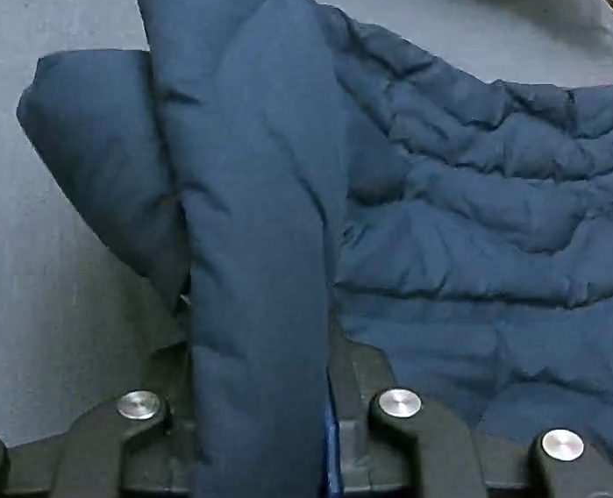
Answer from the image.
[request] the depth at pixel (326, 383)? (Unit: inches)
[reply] 3.5 in
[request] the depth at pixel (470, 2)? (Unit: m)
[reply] 0.550 m
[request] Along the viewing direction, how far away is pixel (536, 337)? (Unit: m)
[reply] 0.213 m
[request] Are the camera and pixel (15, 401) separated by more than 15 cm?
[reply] Yep
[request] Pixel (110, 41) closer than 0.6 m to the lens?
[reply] Yep
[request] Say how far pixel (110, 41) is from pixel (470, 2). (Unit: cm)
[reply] 42.9 cm
